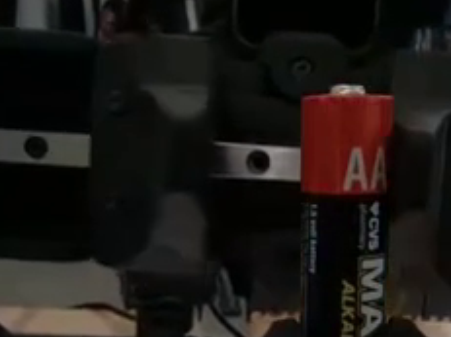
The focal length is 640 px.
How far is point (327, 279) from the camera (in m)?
0.104
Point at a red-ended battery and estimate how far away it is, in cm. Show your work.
Location: (344, 117)
Opposite edges: (303, 245), (387, 245)
Span in the image = 387 - 303 = 84 px
Real span ~ 1.4 cm
Depth = focal length * real span / span in the image = 640 * 1.4 / 84 = 10.7 cm
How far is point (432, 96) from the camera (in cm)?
15.4
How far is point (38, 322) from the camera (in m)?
0.699
